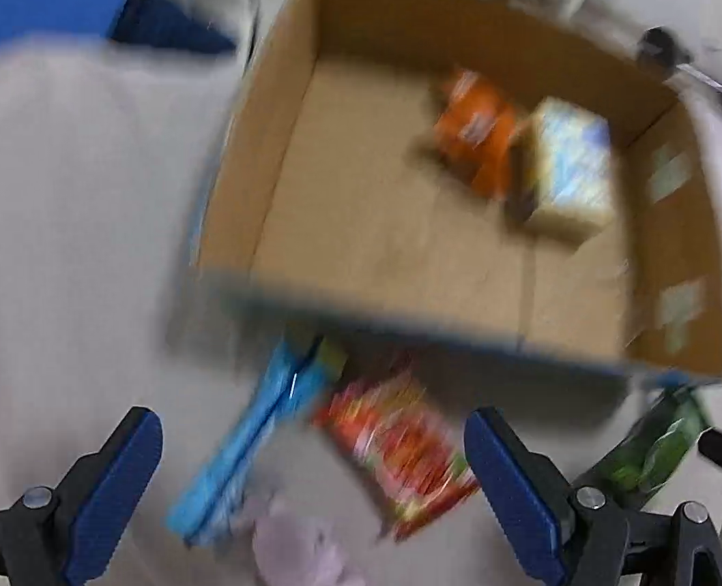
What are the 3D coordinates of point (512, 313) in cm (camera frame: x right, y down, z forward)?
(11.1, 1.5, 29.2)

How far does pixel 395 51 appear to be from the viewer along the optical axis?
313 millimetres

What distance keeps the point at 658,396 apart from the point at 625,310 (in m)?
0.086

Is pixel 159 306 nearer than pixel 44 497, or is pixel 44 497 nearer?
pixel 44 497

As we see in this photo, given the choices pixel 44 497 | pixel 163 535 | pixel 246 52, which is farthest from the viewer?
pixel 246 52

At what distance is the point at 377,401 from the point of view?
0.251 m

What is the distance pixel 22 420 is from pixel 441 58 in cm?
44.3

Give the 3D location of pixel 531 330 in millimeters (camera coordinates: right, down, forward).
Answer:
(127, 27, 290)

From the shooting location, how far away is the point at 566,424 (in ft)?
0.921

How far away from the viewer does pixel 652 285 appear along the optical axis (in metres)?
0.294

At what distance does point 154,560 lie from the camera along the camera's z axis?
215 millimetres

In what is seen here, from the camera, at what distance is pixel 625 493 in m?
0.236

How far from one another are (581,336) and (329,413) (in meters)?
0.201

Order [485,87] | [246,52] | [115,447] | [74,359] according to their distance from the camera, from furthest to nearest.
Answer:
[246,52] > [485,87] > [74,359] > [115,447]

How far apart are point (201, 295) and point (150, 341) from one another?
1.92 inches

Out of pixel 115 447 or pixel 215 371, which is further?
pixel 215 371

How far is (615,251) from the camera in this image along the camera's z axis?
1.047 feet

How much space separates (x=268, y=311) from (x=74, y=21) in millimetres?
689

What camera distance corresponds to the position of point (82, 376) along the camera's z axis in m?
0.243

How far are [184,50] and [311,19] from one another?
0.527m

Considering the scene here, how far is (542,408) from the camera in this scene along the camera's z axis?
282 millimetres

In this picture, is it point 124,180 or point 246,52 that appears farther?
point 246,52

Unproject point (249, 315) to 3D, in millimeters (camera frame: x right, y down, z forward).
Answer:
(-74, 15, 273)
